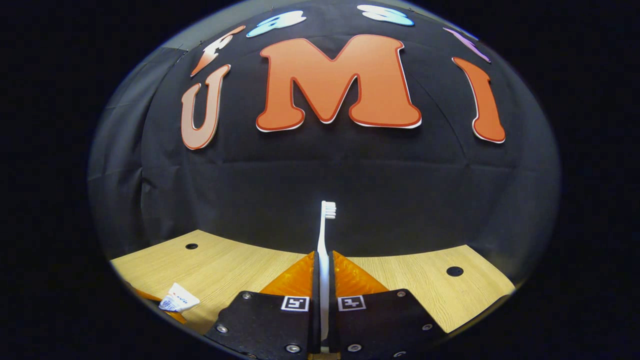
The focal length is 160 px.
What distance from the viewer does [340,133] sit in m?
0.310

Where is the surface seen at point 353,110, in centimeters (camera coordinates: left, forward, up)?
(-6.5, 28.7, 16.8)

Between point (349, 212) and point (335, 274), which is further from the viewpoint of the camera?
point (349, 212)

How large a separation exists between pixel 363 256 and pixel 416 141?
1.184 ft

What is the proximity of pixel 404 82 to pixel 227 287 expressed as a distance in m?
0.651

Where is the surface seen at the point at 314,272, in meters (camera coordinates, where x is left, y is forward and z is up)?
(0.005, 0.101, -0.073)

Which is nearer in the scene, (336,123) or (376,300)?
(376,300)

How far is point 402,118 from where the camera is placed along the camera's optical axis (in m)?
0.268

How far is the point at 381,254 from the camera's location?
1.256ft

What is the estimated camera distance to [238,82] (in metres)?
0.308

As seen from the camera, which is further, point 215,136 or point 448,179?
point 215,136

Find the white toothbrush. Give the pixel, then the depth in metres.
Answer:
(323, 260), 0.124 metres

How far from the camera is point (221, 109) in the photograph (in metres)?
0.344

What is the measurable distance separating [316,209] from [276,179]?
126mm

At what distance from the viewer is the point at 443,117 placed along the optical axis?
240mm

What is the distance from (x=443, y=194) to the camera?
0.295 m

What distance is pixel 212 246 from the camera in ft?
1.357

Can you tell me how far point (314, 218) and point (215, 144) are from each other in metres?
0.372
